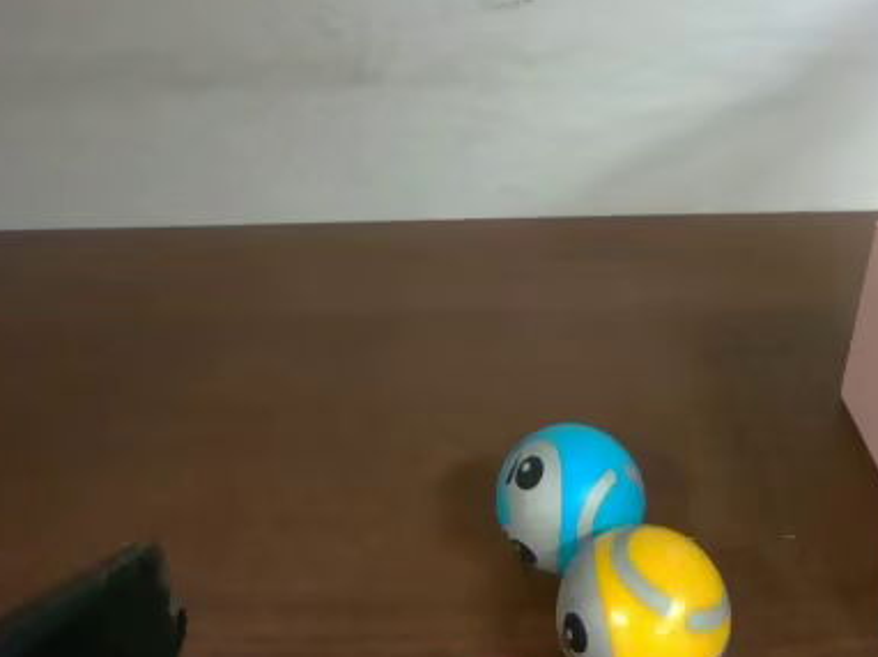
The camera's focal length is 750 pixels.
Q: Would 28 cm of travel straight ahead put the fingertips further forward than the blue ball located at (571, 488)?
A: yes
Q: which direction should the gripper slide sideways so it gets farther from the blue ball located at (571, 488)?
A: left
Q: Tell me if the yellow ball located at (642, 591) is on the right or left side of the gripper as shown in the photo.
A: right
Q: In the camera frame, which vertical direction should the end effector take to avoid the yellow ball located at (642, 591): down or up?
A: up
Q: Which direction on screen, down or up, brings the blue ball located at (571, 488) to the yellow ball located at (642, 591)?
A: down
